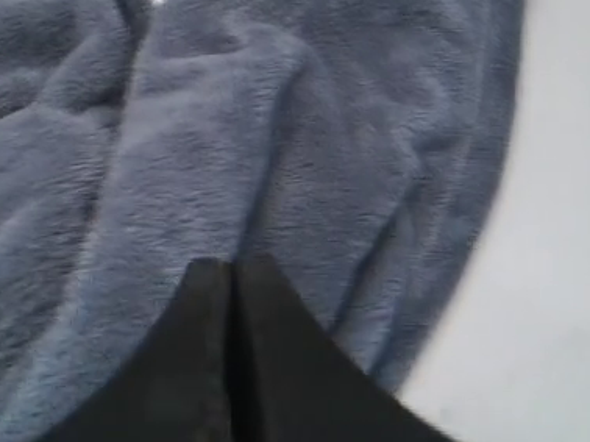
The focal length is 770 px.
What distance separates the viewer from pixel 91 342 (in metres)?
0.241

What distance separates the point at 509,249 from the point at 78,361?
20.4cm

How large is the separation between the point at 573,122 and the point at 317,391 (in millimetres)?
330

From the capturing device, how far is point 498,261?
14.02 inches

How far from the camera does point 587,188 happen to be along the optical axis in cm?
37.1

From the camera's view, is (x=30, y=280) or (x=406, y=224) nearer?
(x=30, y=280)

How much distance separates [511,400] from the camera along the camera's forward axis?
34.5 cm

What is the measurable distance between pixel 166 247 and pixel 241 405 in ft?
0.544

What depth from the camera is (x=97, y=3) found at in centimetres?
32.4

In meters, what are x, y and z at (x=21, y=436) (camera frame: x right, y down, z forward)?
(-0.080, 0.063, 0.227)

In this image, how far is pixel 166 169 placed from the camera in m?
0.275

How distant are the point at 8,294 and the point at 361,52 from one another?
20.0 cm

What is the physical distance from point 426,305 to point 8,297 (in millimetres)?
179

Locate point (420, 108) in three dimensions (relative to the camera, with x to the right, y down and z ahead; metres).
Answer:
(0.058, -0.052, 0.361)

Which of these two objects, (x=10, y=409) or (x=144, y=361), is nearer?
(x=144, y=361)

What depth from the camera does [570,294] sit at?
1.178 ft

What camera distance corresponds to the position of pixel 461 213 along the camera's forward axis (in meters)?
0.354

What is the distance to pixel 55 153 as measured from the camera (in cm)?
26.2

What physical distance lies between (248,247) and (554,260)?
14.6 cm

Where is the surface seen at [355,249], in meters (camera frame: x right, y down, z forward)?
(0.025, 0.011, 0.324)

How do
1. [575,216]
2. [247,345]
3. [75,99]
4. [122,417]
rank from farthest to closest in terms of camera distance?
[575,216]
[75,99]
[247,345]
[122,417]

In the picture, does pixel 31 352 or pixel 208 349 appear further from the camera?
pixel 31 352

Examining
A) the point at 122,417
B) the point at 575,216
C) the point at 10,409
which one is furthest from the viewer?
the point at 575,216
